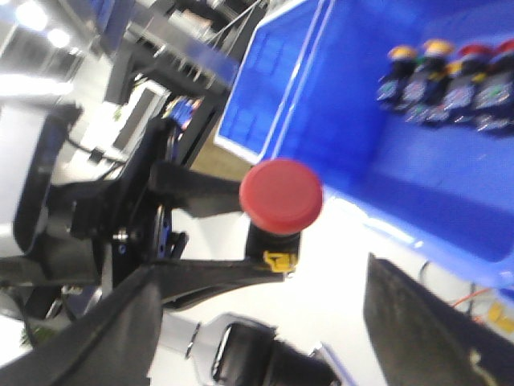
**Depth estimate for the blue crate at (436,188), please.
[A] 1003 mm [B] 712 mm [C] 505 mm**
C

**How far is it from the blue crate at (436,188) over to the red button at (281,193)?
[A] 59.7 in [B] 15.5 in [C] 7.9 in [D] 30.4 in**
B

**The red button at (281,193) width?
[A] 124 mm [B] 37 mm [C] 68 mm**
B

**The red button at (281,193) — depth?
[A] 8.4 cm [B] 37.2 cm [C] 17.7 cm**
C

